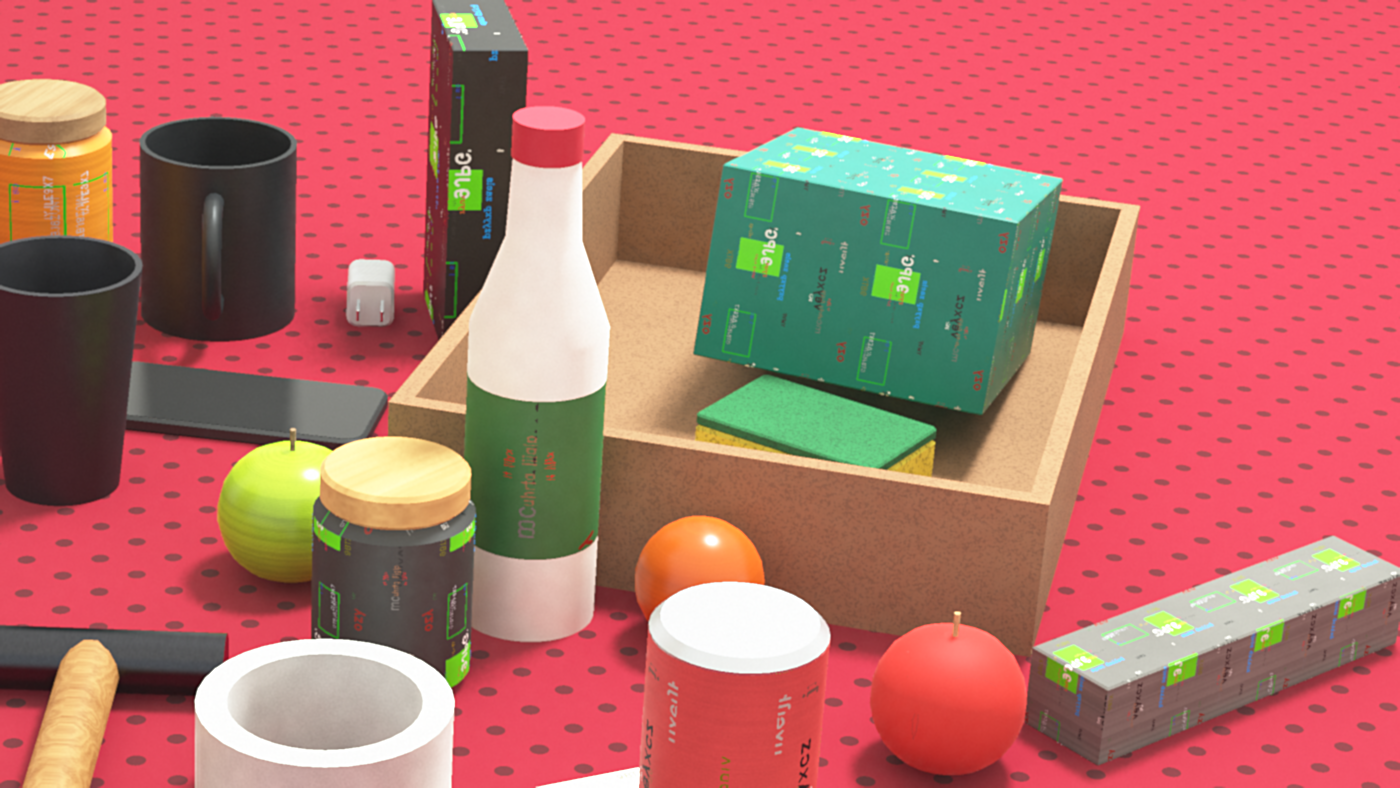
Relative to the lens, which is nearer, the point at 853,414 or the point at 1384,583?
the point at 1384,583

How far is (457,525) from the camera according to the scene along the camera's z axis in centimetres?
127.3

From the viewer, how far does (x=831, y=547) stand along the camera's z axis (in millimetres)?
1372

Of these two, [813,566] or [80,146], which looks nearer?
[813,566]

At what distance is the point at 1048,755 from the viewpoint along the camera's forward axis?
129.1 cm

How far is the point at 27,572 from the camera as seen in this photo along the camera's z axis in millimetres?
1382

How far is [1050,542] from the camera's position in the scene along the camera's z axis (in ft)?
4.54

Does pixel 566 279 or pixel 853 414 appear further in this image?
pixel 853 414

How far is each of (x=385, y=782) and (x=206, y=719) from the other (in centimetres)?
7.4

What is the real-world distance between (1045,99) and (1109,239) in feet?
1.39

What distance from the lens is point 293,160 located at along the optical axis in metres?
1.63

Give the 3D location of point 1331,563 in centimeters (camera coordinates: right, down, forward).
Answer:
(28.4, 7.6, 139.1)

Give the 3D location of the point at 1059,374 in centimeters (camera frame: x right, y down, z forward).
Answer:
(19.3, -1.0, 165.9)

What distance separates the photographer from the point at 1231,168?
1999 millimetres

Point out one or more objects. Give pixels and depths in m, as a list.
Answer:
- box (1211, 649): 1.309 m

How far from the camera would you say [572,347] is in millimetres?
1302

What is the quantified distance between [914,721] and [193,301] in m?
0.55

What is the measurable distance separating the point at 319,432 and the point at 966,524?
1.141 feet
